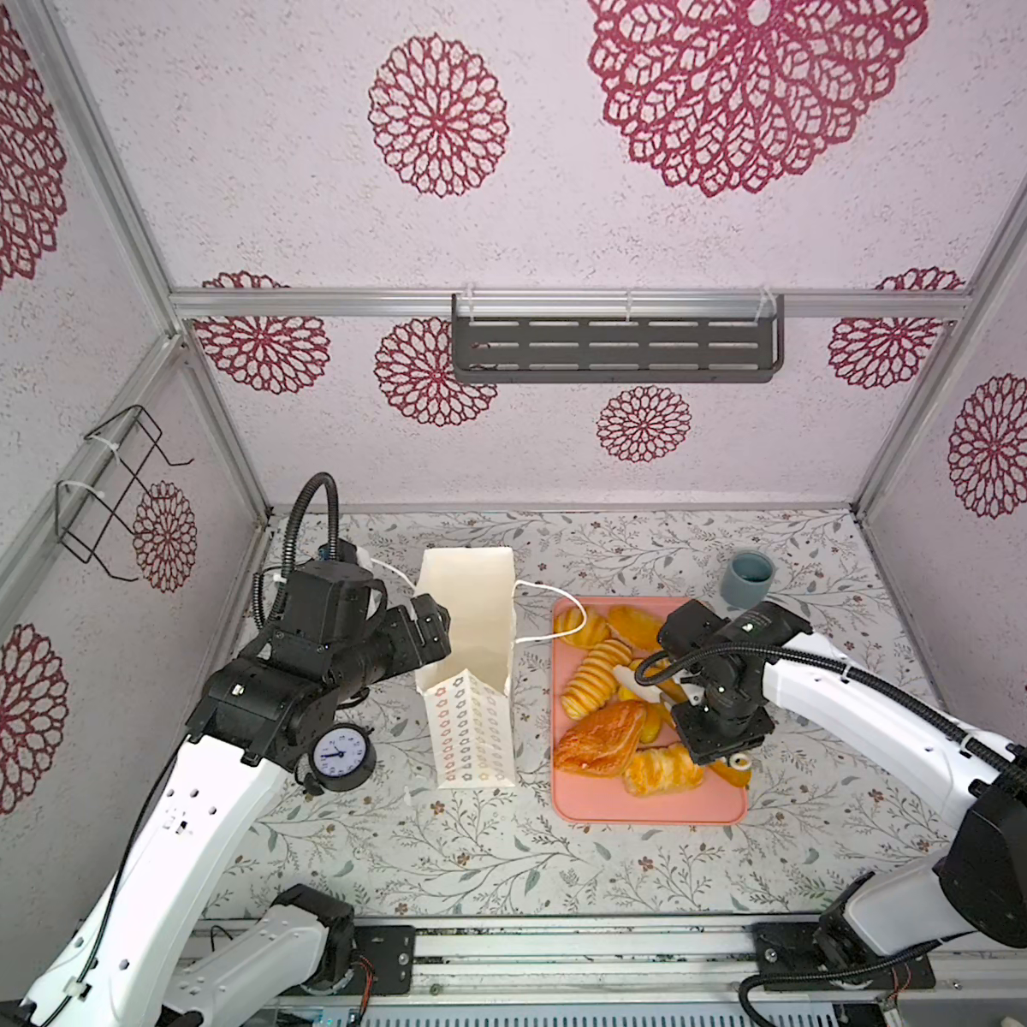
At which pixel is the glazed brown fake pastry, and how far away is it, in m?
(602, 742), 0.856 m
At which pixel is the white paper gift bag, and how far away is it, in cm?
(467, 686), 72.4 cm
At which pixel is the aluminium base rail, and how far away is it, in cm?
(705, 963), 76.9 cm
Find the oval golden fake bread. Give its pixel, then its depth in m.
(624, 619), 1.021 m
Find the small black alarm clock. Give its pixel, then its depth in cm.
(341, 756), 89.3 cm
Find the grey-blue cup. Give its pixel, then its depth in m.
(745, 584), 1.048 m
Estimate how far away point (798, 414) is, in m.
1.134
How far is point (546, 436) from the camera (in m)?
1.170
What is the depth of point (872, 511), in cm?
126.3
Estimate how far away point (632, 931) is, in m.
0.786
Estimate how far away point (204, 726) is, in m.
0.453
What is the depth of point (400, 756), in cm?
92.4
